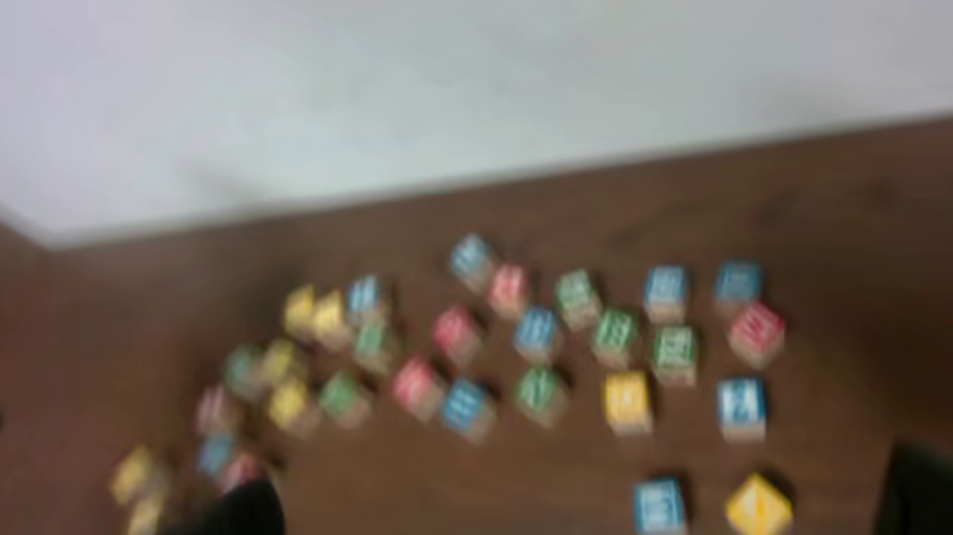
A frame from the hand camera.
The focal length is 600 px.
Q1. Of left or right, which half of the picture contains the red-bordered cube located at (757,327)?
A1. right

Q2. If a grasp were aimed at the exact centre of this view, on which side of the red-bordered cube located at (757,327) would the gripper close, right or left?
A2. left

